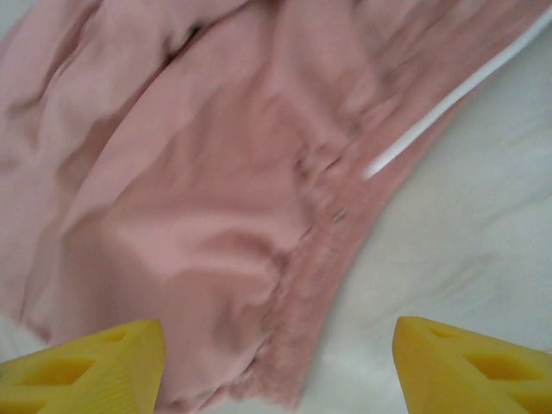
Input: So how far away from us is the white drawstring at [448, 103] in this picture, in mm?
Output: 185 millimetres
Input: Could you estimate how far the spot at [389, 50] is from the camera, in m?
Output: 0.194 metres
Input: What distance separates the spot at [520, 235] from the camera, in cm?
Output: 18.0 centimetres
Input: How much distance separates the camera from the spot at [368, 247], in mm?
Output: 215 millimetres
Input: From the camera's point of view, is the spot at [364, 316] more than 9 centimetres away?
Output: yep
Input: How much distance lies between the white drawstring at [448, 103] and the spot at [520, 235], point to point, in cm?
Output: 8.1 centimetres
